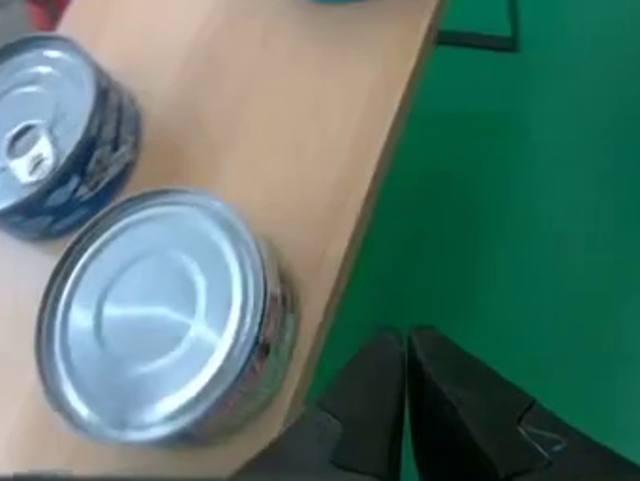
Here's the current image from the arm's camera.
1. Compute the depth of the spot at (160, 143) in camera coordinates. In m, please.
I'd say 0.267 m.
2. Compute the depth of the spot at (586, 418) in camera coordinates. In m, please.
I'd say 0.300 m.
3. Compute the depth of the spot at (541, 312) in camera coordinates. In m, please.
I'd say 0.325 m.
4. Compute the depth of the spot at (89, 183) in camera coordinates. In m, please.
I'd say 0.248 m.
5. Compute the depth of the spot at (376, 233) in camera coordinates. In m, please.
I'd say 0.377 m.
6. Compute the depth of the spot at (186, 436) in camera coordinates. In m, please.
I'd say 0.186 m.
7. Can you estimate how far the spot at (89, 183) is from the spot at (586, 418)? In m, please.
About 0.259 m.
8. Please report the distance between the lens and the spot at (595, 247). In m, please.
0.328 m.
